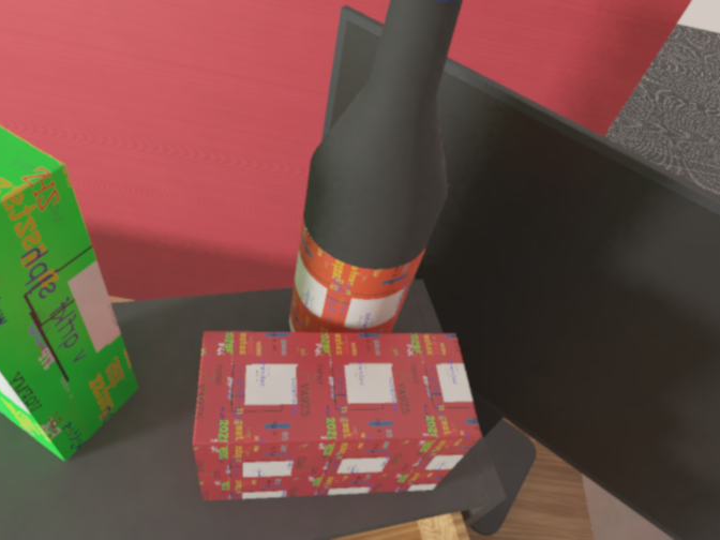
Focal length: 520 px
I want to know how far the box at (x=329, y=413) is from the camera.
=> approximately 283 mm
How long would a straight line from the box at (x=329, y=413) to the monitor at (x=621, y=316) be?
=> approximately 316 mm
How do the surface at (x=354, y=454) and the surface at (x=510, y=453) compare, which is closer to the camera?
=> the surface at (x=354, y=454)
